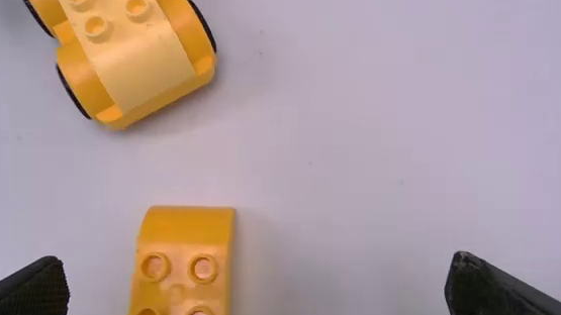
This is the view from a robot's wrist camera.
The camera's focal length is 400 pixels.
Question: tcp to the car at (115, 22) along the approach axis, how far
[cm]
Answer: That'd be 7.7 cm.

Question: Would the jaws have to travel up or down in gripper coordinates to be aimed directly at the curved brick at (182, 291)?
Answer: You'd move down.

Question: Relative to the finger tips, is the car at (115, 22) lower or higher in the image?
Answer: In the image, the car at (115, 22) appears higher than the finger tips.

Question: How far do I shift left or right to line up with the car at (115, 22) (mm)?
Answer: Probably 51 mm left.

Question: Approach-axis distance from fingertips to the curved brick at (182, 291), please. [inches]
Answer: About 0.8 in.

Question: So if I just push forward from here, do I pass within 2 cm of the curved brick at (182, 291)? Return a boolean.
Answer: false

